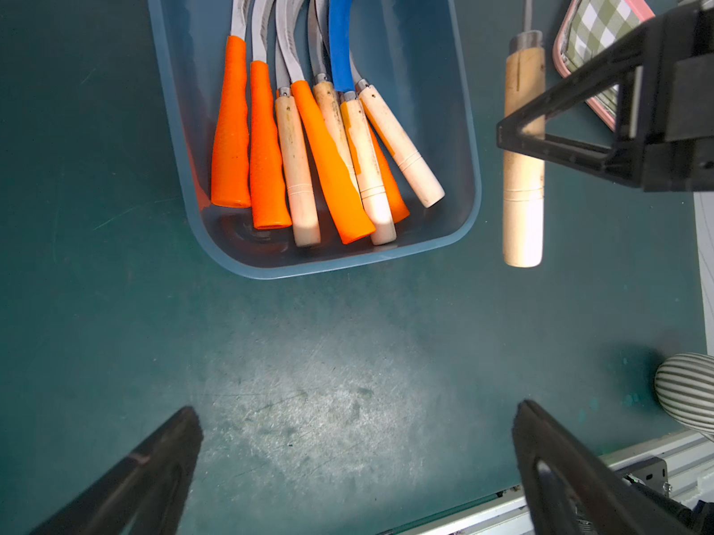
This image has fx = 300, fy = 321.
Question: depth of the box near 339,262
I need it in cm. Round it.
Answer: 23 centimeters from the camera.

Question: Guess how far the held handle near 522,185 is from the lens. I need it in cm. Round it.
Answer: It's 19 centimeters away.

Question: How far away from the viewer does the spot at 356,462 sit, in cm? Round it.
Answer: It's 31 centimeters away.

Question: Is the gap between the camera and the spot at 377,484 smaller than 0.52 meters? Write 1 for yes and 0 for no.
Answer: 1

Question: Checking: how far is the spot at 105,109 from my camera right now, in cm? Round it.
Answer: I'd estimate 23 centimeters.

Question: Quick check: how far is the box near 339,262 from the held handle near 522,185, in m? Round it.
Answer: 0.13 meters

